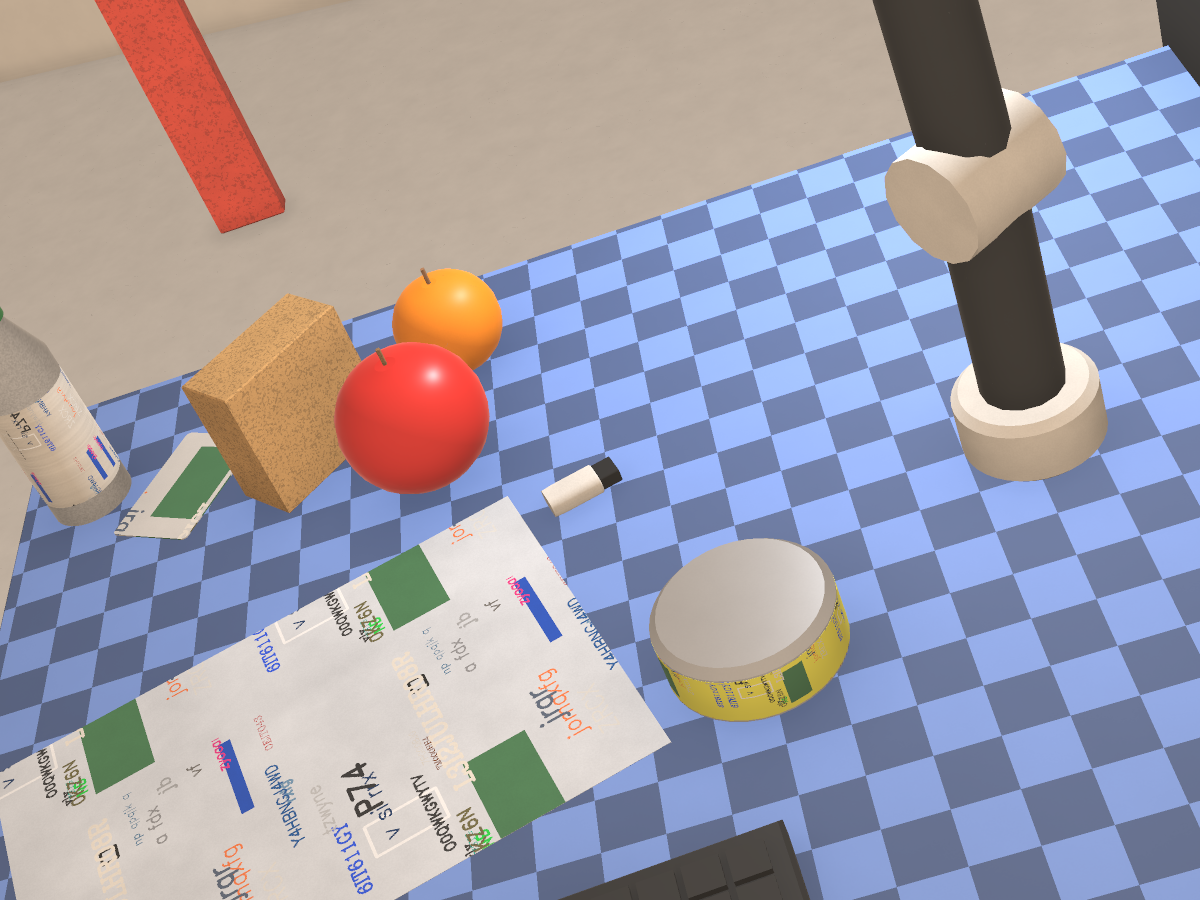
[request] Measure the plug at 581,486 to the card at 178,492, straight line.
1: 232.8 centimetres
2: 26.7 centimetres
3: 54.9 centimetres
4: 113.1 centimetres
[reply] 2: 26.7 centimetres
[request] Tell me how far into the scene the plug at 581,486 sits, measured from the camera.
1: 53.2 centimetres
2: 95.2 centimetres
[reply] 2: 95.2 centimetres
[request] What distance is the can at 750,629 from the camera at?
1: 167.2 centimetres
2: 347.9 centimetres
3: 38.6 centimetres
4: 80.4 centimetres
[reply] 4: 80.4 centimetres
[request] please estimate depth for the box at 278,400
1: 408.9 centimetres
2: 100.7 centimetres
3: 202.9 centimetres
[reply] 2: 100.7 centimetres
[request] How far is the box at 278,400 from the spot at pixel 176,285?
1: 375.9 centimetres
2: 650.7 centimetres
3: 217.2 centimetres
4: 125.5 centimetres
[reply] 3: 217.2 centimetres
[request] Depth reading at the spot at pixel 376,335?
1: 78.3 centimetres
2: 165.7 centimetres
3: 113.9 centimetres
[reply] 3: 113.9 centimetres
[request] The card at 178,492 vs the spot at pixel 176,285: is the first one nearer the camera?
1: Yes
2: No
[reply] 1: Yes
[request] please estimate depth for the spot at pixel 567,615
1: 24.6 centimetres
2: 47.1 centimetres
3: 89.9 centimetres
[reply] 3: 89.9 centimetres
